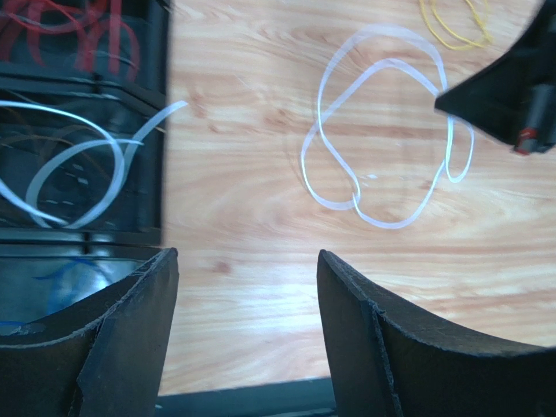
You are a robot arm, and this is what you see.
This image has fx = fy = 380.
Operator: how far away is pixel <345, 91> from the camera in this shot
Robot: About 43.9 centimetres.
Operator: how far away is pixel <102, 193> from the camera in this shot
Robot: About 33.8 centimetres.
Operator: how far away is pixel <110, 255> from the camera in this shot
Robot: About 26.9 centimetres.
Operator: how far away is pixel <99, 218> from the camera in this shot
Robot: About 33.1 centimetres.
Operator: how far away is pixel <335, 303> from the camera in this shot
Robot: About 11.7 centimetres.
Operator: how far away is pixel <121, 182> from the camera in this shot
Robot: About 31.6 centimetres.
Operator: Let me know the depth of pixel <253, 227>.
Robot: Close to 38.5 centimetres.
